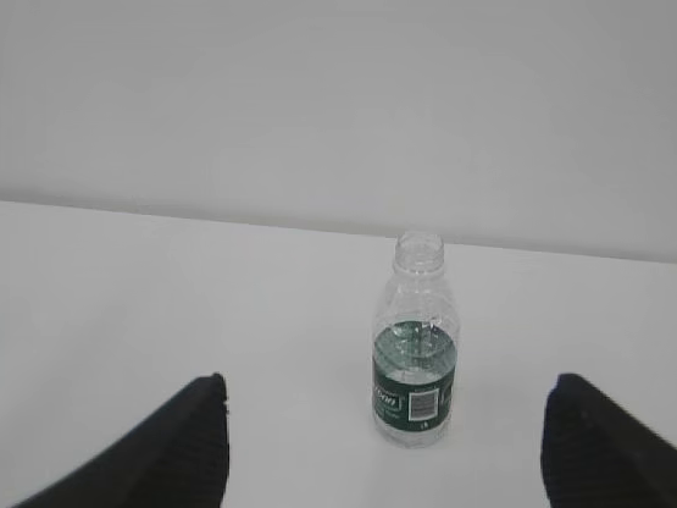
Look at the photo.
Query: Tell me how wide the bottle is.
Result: 55 mm
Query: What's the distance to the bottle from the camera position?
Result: 376 mm
